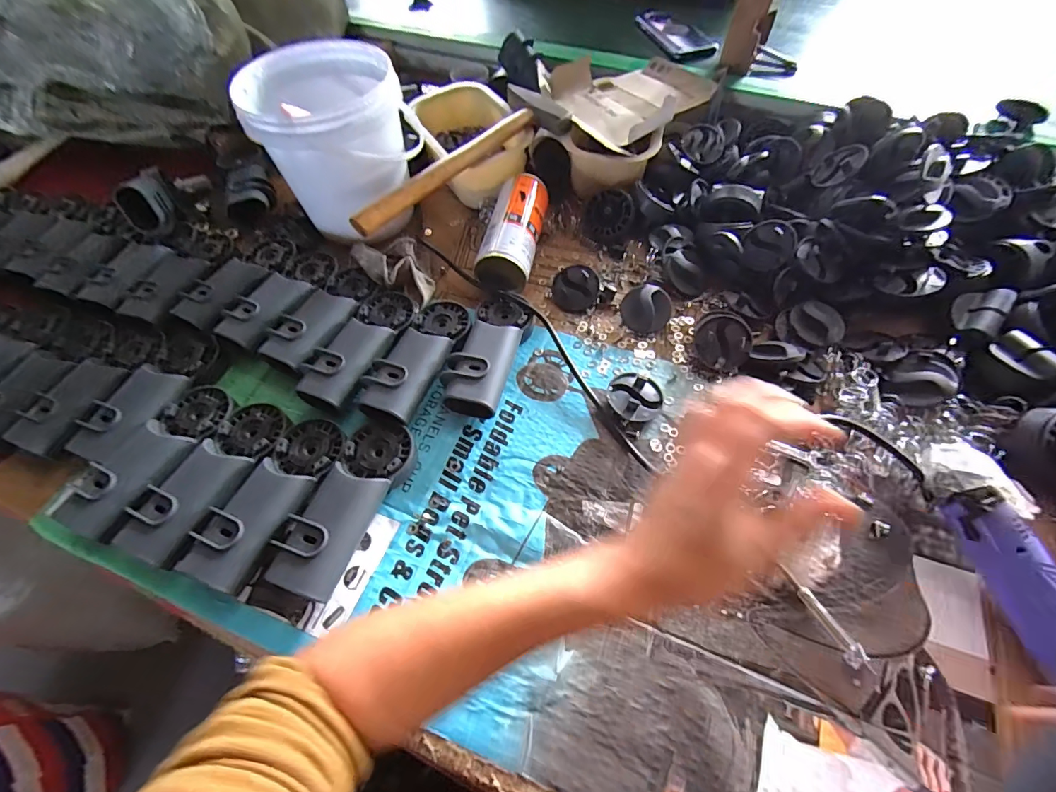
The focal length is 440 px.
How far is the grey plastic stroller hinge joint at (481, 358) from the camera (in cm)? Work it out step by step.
Edges: (508, 298), (456, 412)
Actual span ≈ 13.5 cm
Span in the image = √((508 - 456)² + (412 - 298)²) = 125 px
Depth = focal length × actual span / span in the image = 440 × 13.5 / 125 = 47.5 cm
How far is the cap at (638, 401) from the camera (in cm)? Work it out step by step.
Edges: (606, 398), (664, 398)
Actual span ≈ 5.9 cm
Span in the image = 664 - 606 = 58 px
Depth = focal length × actual span / span in the image = 440 × 5.9 / 58 = 44.8 cm
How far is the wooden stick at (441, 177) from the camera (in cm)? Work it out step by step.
Edges: (355, 229), (531, 112)
Actual span ≈ 26.0 cm
Span in the image = √((531 - 355)² + (229 - 112)²) = 211 px
Depth = focal length × actual span / span in the image = 440 × 26.0 / 211 = 54.2 cm
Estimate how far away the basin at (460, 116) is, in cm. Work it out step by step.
Edges: (422, 87), (503, 184)
Actual span ≈ 18.3 cm
Span in the image = √((503 - 422)² + (184 - 87)²) = 126 px
Depth = focal length × actual span / span in the image = 440 × 18.3 / 126 = 63.9 cm
